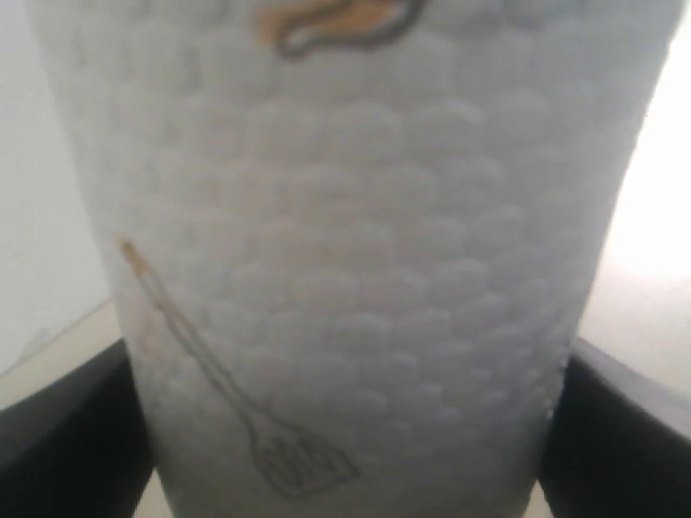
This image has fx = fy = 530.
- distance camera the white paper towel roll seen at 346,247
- approximately 5.7 centimetres
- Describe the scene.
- A white roll with a bumpy, quilted texture fills most of the view, with drawings printed on it, including a spatula. Dark gripper fingers show on both sides near the bottom. The background is pale and blurry.
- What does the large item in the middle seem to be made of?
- It seems to be made of quilted white paper.
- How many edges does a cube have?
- A cube has 12 edges.
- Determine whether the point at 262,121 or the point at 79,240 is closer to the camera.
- the point at 262,121
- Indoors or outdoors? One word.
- Indoors
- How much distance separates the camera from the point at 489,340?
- approximately 6.7 centimetres
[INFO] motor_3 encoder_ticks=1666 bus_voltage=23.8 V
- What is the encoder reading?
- The encoder reading is 1666 ticks.
